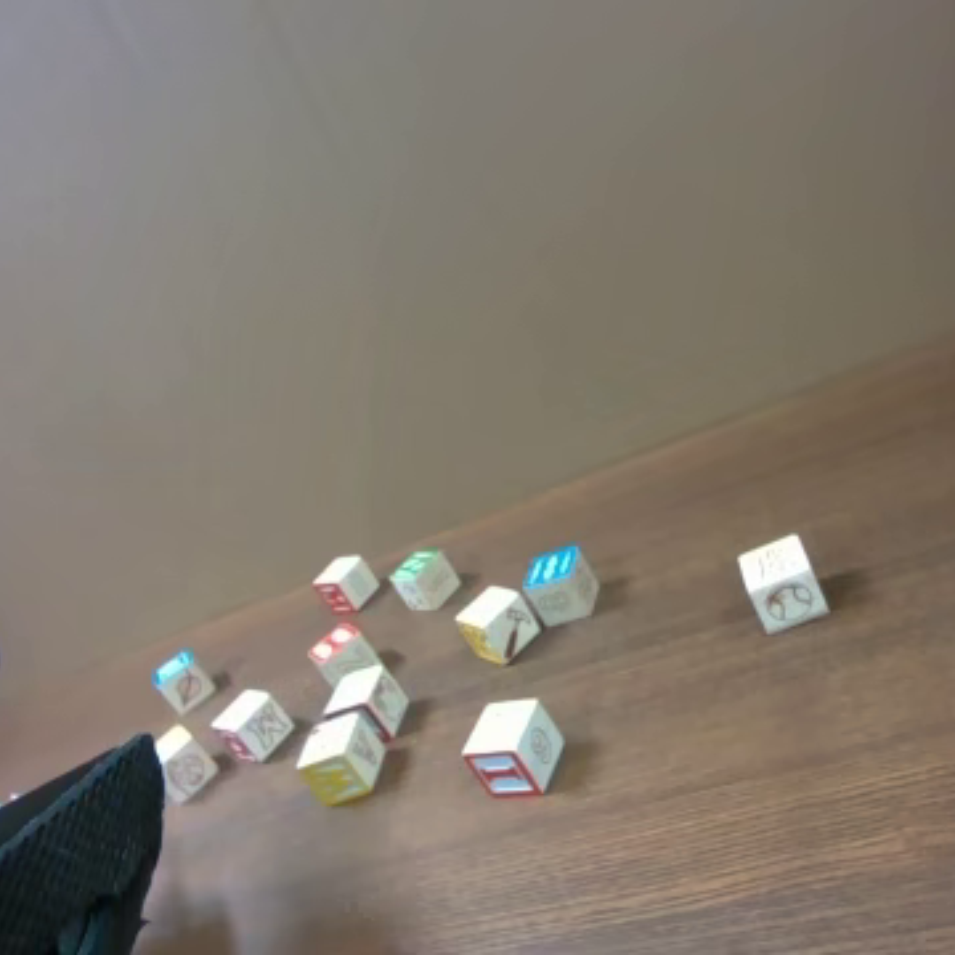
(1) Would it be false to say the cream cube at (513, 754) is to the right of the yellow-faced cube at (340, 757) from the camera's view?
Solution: no
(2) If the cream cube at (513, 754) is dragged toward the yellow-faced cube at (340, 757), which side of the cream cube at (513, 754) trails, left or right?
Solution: right
